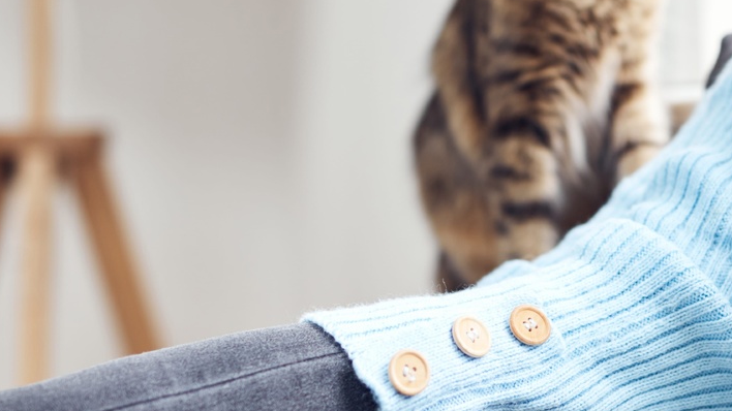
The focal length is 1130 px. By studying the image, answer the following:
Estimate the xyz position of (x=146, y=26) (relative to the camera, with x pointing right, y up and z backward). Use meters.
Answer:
(-0.34, 0.28, -1.81)

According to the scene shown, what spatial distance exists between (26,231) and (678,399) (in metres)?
1.05

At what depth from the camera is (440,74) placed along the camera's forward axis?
1034mm

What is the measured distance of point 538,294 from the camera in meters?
0.52

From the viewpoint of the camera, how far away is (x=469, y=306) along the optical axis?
508 millimetres

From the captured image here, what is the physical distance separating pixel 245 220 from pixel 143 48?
313 mm

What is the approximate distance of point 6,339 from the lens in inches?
69.3

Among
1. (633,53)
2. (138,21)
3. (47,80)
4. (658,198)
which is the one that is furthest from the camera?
(138,21)

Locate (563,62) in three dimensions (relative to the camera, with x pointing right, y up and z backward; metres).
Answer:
(0.16, 0.11, -0.88)

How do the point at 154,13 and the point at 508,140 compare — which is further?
the point at 154,13

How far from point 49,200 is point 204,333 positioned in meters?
0.50

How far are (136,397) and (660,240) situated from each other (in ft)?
0.84

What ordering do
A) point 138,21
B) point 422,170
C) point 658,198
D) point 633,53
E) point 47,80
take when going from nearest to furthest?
point 658,198, point 633,53, point 422,170, point 47,80, point 138,21

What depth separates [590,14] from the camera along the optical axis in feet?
2.86

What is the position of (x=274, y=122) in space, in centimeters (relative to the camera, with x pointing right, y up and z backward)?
(-15, 13, -185)

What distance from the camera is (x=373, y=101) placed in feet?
4.93

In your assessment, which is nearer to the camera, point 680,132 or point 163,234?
point 680,132

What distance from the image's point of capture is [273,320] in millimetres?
1865

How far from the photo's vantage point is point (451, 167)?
1.03 metres

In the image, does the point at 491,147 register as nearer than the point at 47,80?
Yes

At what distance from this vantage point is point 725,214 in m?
0.55

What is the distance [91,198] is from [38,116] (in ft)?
0.41

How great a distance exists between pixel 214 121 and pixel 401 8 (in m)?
0.52
